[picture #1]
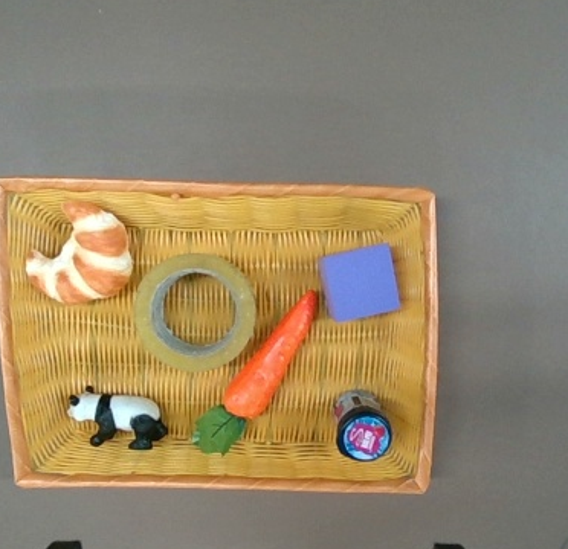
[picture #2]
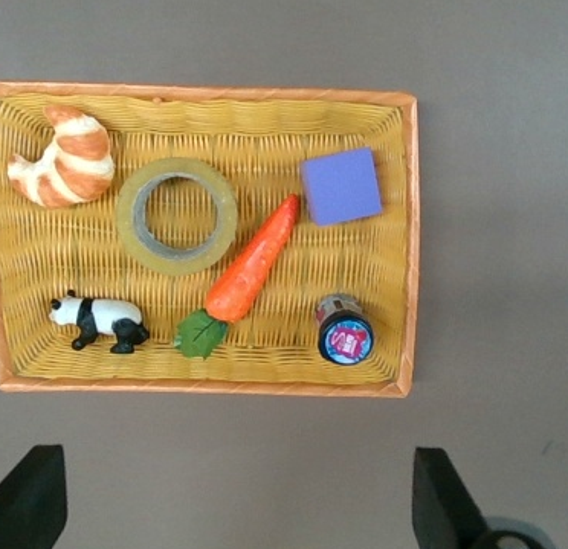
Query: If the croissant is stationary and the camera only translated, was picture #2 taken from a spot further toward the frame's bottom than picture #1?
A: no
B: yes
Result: B
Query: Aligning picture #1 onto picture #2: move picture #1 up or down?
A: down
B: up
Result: B
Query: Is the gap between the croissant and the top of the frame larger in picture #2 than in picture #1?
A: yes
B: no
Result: B
